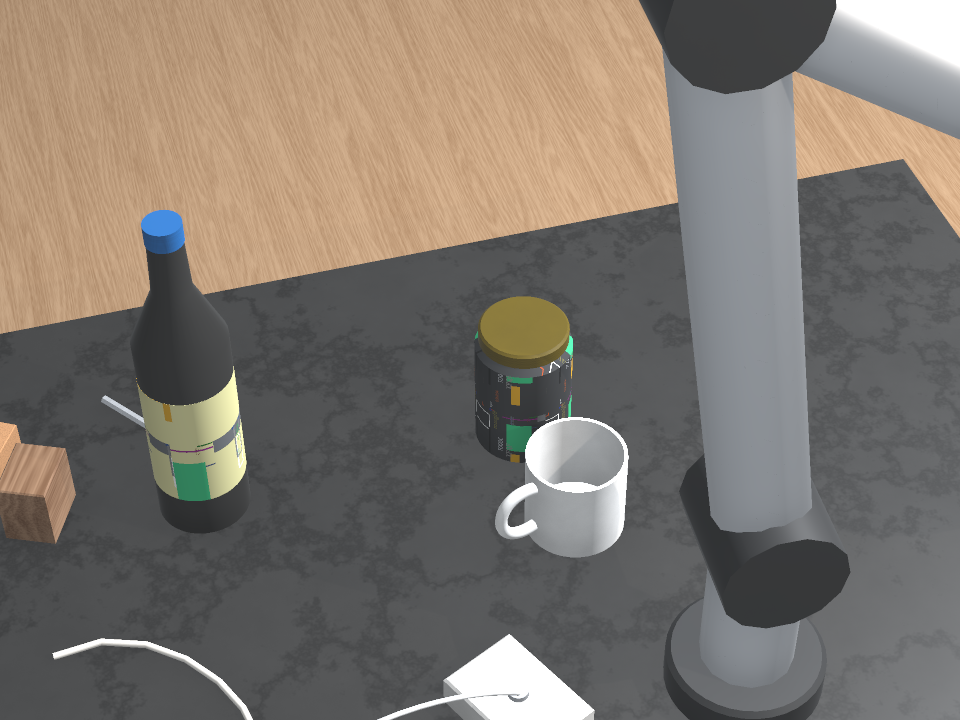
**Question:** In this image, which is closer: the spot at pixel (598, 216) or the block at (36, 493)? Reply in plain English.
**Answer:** the block at (36, 493)

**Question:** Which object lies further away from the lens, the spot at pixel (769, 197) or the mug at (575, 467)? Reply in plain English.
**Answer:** The mug at (575, 467), I'd say.

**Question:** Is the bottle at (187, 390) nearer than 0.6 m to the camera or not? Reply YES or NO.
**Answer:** NO

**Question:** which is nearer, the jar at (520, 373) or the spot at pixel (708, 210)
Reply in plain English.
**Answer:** That's the spot at pixel (708, 210).

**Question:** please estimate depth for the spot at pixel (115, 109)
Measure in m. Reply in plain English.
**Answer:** 3.32 m from the camera.

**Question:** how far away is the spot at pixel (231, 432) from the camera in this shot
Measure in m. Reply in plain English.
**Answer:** Looks like 1.56 m.

